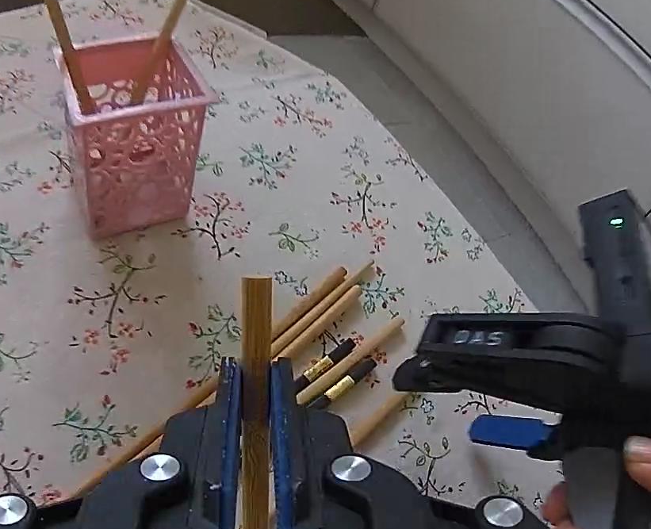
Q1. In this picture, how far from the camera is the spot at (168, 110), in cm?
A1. 22.7 cm

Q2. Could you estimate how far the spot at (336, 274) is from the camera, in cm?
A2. 32.5 cm

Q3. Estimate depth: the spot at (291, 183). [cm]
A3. 36.8 cm

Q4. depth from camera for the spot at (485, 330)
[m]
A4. 0.185 m

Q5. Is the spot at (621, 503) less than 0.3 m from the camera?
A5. Yes

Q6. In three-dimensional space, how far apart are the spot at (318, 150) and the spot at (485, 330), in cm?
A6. 25.6 cm

